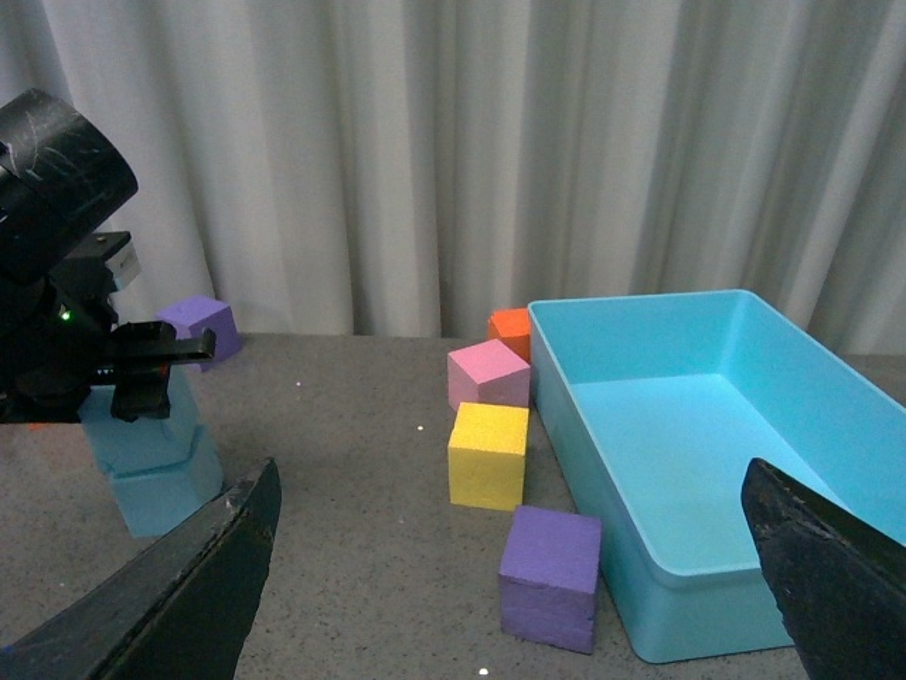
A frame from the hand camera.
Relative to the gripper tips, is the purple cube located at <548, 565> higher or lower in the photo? Lower
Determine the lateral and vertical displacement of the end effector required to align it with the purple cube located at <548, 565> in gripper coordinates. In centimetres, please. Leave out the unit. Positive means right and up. (+5, -21)
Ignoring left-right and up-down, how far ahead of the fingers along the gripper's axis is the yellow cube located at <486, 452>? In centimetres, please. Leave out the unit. 25
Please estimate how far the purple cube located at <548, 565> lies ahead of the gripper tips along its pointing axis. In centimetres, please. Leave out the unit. 15
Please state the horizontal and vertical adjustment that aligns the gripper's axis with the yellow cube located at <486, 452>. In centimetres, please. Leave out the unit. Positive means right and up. (+2, -21)
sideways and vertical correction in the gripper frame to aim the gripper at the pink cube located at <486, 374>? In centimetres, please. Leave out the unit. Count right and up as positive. (+2, -21)
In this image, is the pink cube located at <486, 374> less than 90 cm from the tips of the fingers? Yes
